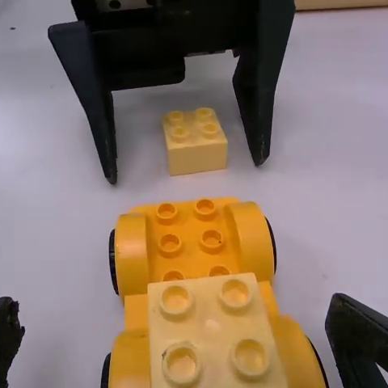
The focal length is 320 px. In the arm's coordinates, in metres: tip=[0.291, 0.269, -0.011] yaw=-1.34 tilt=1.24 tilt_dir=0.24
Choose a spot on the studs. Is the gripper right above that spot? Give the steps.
Studs: pixel (249, 355)
Going straight down, the gripper lands at: (172, 314)
Error right in the image ≈ 0.018 m
Error up in the image ≈ -0.016 m
Image right, in the arm's axes = (cos(yaw), sin(yaw)) = (cos(-1.34), sin(-1.34)) = (0.229, -0.973)
Image up, in the arm's axes = (-sin(yaw), cos(yaw)) = (0.973, 0.229)
Move = error right * image right + error up * image up = 0.018 * (0.229, -0.973) + (-0.016) * (0.973, 0.229) = (-0.011, -0.021) m
New position = tip + move = (0.291, 0.269) + (-0.011, -0.021) = (0.280, 0.248) m
Distance to move = sqrt((-0.011)^2 + (-0.021)^2) = 0.024 m
Lined up (within 0.02 m)? 0.024 >= 0.02, so no
